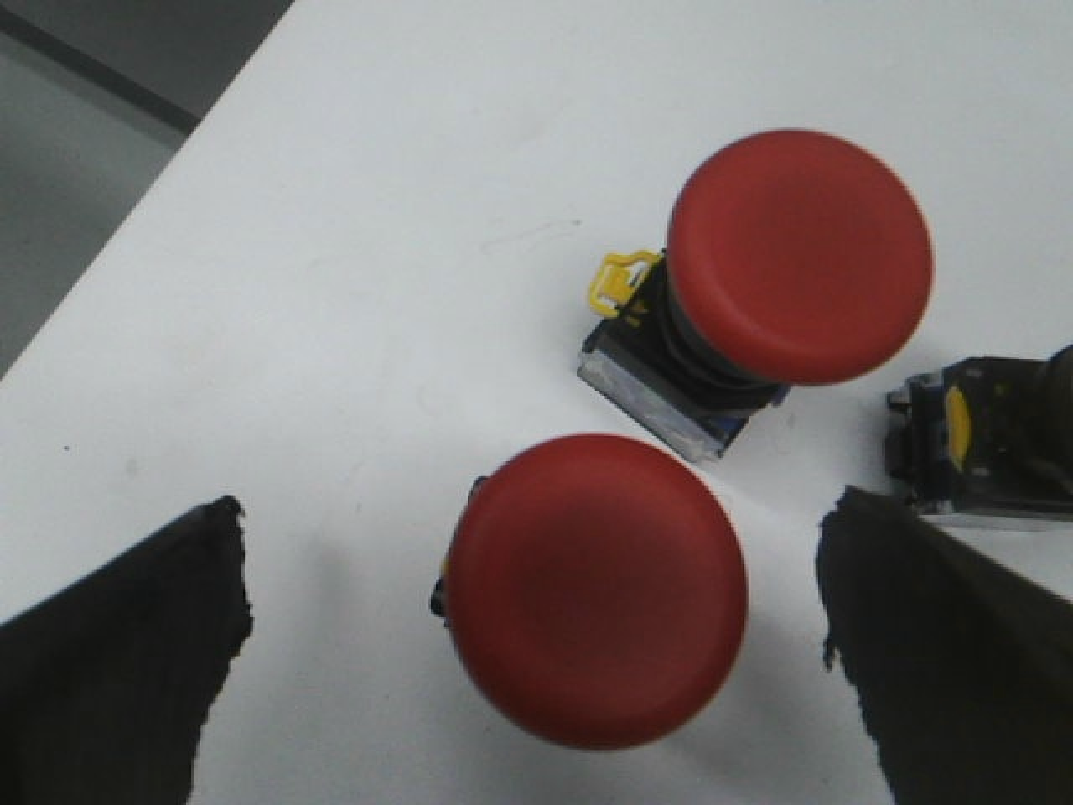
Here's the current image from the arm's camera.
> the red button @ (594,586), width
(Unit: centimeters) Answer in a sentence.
The real-world width of the red button @ (594,586) is close to 3.8 cm.
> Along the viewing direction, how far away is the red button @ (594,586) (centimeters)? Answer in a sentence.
From the lens, the red button @ (594,586) is about 10.3 cm away.
